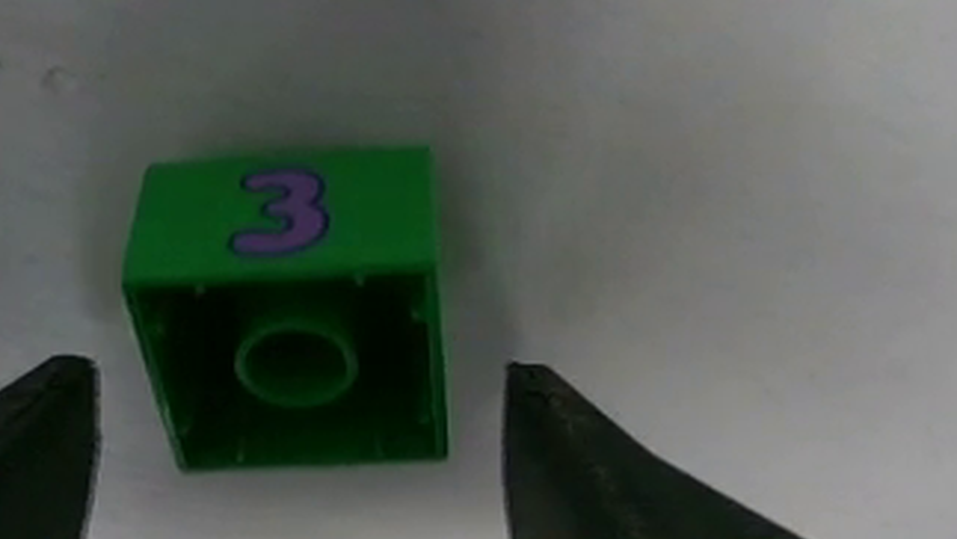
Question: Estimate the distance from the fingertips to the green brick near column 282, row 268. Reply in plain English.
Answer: Something like 3.8 cm.

